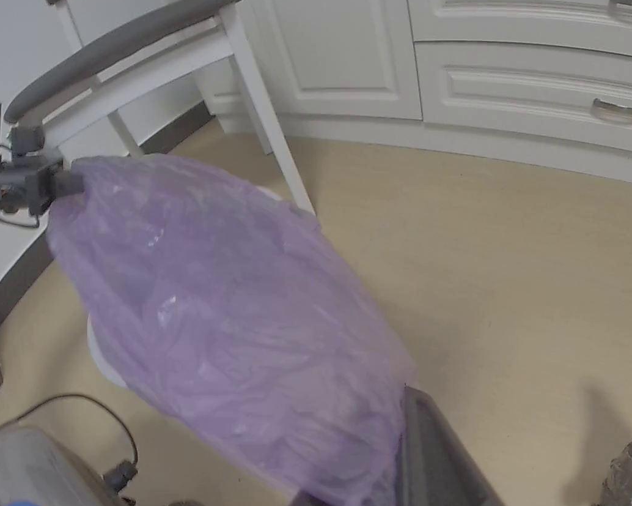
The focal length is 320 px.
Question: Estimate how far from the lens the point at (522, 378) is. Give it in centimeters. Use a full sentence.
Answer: The camera is separated from the point at (522, 378) by 32.6 centimeters.

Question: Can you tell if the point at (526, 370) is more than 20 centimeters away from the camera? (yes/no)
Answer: Yes

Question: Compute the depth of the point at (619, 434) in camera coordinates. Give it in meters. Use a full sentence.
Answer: The point at (619, 434) appears at a camera distance of 0.231 meters.

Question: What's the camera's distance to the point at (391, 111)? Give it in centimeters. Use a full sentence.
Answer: The point at (391, 111) appears at a camera distance of 66.4 centimeters.

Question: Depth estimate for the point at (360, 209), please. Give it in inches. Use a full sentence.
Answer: From the viewpoint of this photo, the point at (360, 209) is 24.8 inches away.

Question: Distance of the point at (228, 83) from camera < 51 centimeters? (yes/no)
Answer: No

